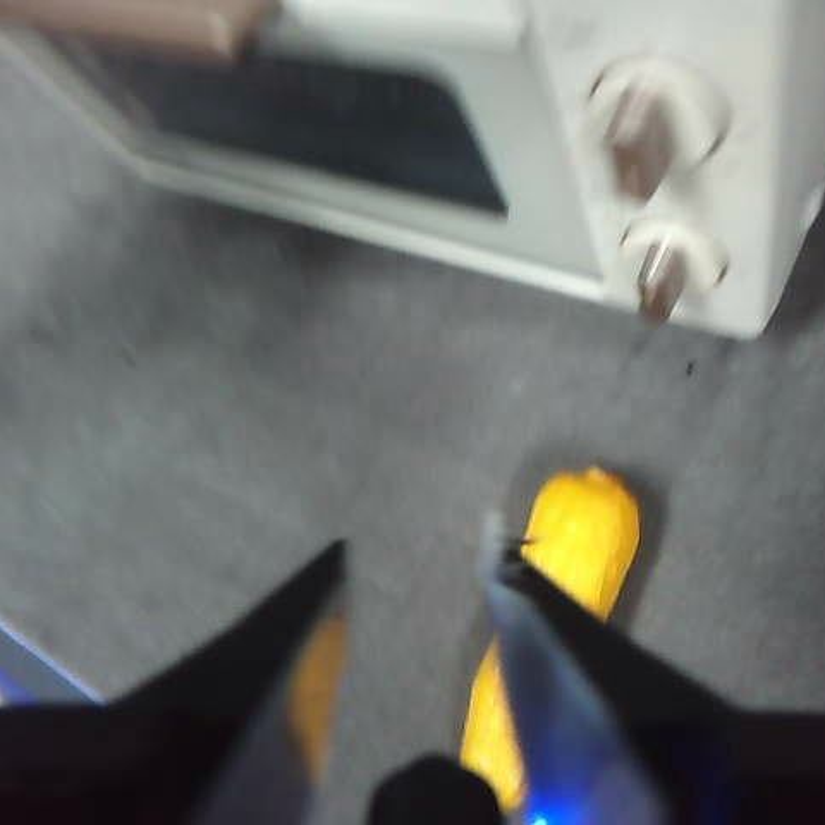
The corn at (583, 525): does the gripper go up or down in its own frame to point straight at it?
You'd move down.
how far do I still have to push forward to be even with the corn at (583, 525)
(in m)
0.146 meters in the pointing direction.
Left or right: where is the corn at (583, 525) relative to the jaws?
I'm going with right.
